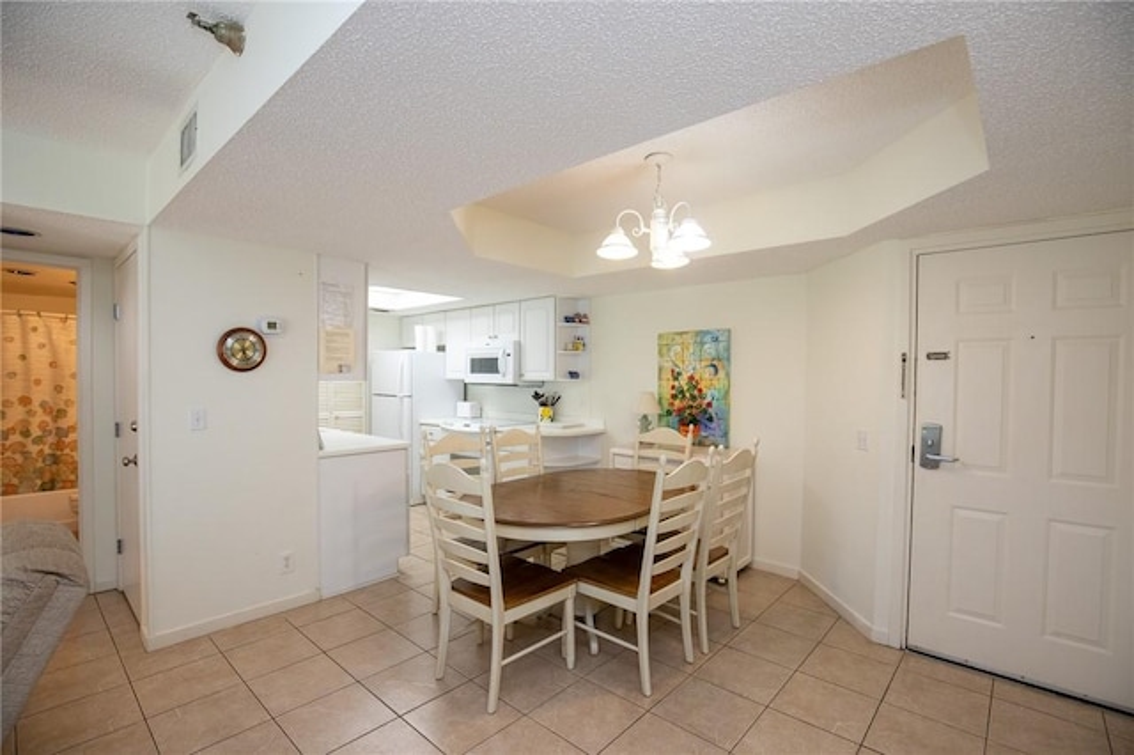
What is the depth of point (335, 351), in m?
3.262
